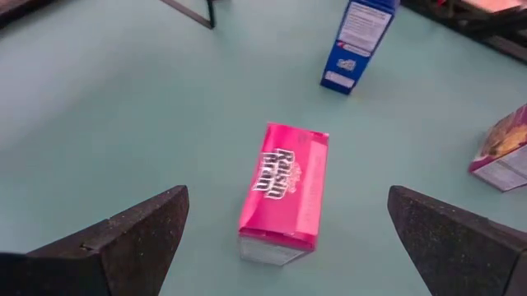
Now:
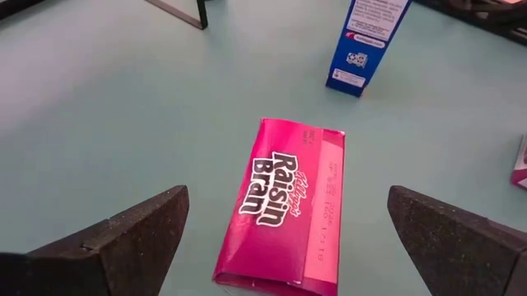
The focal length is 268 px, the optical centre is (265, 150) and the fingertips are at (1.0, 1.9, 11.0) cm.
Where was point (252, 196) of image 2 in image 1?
[262, 179]
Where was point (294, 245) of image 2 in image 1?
[290, 211]
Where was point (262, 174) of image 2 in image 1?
[269, 164]
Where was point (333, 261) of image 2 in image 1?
[315, 221]
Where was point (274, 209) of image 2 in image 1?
[278, 187]
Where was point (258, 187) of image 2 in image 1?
[267, 172]
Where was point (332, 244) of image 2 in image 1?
[315, 211]
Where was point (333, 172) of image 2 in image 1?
[319, 163]
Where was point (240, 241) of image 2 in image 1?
[254, 208]
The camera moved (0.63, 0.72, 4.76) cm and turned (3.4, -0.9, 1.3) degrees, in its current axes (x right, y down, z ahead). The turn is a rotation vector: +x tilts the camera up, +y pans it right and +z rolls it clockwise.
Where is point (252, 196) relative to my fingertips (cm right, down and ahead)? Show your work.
Same point in image 1: (262, 179)
Lens distortion: small
Without the rotation = (262, 179) rotated by (-3.4, 0.9, -1.3) degrees = (267, 195)
Parallax in x = 267 − 252 = 15 px
Pixels from centre = 267 − 265 = 2 px
Depth = (focal length × move right − pixels from centre × move ahead) / parallax = (268 × 0.63 − 2 × 4.76) / 15 = (168.84 − 9.52) / 15 = 159.32 / 15 = 10.6 cm
Right of the camera = (x − centre x) × depth / focal length = (252 − 265) × 10.6 / 268 = -0.5 cm
Down from the camera = (y − centre y) × depth / focal length = (196 − 150) × 10.6 / 268 = 1.8 cm
From the fingertips = (right, down, depth) − fingertips = (-0.5, 1.8, 10.6) − (1.0, 1.9, 11.0) = (-1.5, -0.1, -0.4) cm
Between the fingers? yes
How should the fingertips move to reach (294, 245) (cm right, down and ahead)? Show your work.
Same point in image 1: (290, 211)
Lens distortion: small
Without the rotation = (290, 211) rotated by (-3.4, 0.9, -1.3) degrees = (296, 227)
Parallax in y = 227 − 245 = -18 px
Pixels from centre = 227 − 150 = 77 px
Depth = (focal length × move down − pixels from centre × move ahead) / parallax = (268 × 0.72 − 77 × 4.76) / (-18) = (192.96 − 366.52) / (-18) = -173.56 / (-18) = 9.6 cm
Right of the camera = (x − centre x) × depth / focal length = (294 − 265) × 9.6 / 268 = 1.0 cm
Down from the camera = (y − centre y) × depth / focal length = (245 − 150) × 9.6 / 268 = 3.4 cm
From the fingertips = (right, down, depth) − fingertips = (1.0, 3.4, 9.6) − (1.0, 1.9, 11.0) = (0.0, 1.5, -1.4) cm
Between the fingers? maybe
